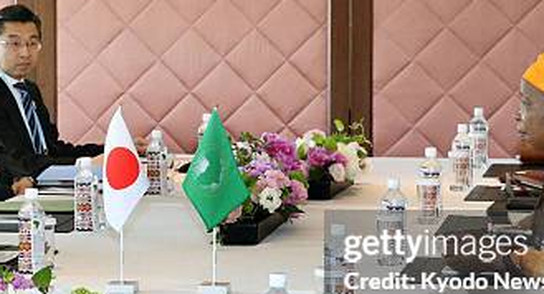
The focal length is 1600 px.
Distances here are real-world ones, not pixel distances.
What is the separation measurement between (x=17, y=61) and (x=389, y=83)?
213 cm

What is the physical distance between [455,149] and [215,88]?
90.4 inches

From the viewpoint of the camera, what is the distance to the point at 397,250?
4.31 meters

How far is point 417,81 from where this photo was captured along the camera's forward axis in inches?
320

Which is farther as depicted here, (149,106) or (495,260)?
(149,106)

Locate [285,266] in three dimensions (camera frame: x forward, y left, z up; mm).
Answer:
(4127, -34, -310)

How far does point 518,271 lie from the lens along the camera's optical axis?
3807 millimetres

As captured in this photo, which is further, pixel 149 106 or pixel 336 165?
pixel 149 106

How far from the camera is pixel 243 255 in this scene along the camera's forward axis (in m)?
4.36

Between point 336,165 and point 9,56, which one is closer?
point 336,165

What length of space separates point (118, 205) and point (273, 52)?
4424 mm

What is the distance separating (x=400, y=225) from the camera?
4.68m

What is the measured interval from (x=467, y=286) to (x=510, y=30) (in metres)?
4.39

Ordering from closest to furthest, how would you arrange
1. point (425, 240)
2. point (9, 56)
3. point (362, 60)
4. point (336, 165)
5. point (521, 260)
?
point (521, 260), point (425, 240), point (336, 165), point (9, 56), point (362, 60)

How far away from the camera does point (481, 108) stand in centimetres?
806

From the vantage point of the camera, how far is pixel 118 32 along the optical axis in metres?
8.31

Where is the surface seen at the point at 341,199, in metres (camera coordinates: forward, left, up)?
(5.70, -0.25, -0.19)

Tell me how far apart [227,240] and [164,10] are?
3842mm

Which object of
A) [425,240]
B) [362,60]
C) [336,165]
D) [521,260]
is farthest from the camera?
[362,60]

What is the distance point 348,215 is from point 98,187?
2.74ft

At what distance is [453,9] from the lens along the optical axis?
26.3 ft

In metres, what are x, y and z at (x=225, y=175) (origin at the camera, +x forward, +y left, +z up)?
(4.02, 0.12, -0.07)

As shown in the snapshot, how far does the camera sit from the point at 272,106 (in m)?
8.29
